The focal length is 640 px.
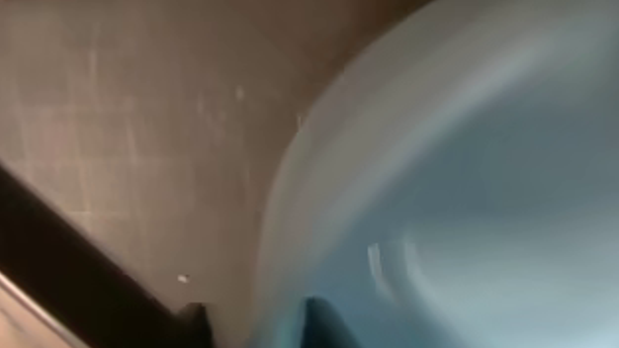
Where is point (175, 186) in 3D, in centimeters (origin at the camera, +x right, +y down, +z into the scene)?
(-3.1, 0.3, 14.5)

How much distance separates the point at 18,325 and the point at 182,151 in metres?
0.064

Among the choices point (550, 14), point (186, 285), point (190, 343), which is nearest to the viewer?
point (190, 343)

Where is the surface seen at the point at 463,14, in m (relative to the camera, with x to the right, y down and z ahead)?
(0.031, -0.033, 0.132)

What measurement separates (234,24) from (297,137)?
2.8cm

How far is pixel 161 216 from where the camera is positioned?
0.147 meters

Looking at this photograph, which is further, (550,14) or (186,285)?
(186,285)

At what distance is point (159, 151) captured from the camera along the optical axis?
143 mm

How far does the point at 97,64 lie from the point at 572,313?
0.117 m

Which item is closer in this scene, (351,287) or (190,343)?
(190,343)

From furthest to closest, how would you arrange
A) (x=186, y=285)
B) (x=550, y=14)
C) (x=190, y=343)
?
1. (x=186, y=285)
2. (x=550, y=14)
3. (x=190, y=343)

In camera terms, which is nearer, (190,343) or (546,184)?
(190,343)

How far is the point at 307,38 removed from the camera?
135 millimetres

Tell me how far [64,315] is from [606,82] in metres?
0.133

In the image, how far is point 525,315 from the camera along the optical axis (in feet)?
0.487

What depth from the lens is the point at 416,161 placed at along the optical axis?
140mm

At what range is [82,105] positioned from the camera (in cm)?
14.1

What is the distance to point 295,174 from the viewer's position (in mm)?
143

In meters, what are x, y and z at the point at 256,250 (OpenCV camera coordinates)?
(-0.013, 0.017, 0.149)

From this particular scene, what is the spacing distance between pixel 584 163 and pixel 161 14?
0.095 metres

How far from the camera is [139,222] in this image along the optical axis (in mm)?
148

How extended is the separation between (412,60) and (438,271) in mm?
47

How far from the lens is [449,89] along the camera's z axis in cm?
13.5
